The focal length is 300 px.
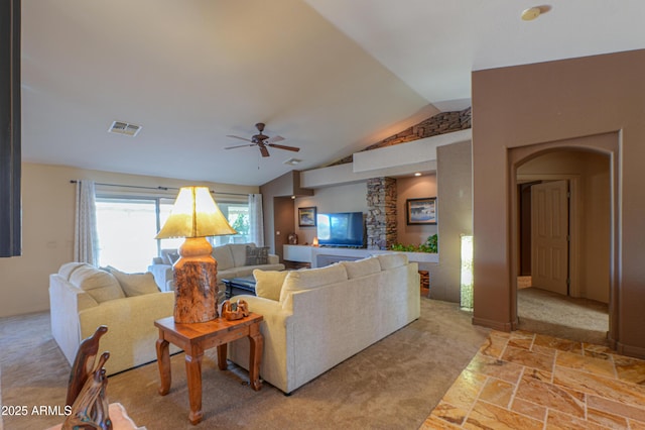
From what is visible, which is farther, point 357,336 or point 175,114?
point 175,114

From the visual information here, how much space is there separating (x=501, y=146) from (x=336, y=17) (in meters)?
2.42

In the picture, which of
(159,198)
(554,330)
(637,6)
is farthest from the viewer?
(159,198)

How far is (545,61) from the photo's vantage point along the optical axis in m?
3.40

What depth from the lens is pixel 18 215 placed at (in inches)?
25.4

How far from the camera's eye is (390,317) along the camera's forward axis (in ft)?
11.7

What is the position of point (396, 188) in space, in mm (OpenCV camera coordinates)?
(1668, -601, 6816)

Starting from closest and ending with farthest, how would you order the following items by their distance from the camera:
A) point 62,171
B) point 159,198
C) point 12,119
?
point 12,119, point 62,171, point 159,198

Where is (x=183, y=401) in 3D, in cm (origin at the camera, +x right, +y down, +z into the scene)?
(-108, 145, 236)

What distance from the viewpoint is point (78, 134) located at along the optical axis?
14.4 feet

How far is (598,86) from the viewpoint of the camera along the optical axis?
3.16 meters

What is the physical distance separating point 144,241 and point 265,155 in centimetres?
342

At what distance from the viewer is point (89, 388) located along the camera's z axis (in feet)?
3.04

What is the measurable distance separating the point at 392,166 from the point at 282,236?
3.96 metres

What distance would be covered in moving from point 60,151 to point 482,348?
644cm

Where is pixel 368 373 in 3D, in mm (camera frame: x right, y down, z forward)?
(410, 1418, 2705)

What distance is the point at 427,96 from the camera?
4859 mm

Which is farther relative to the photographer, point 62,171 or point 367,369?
point 62,171

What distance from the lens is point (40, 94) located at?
3461 mm

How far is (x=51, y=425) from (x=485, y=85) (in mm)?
5290

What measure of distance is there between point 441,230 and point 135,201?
5.94 metres

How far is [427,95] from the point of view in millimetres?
4816

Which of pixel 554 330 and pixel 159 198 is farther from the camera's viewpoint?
pixel 159 198
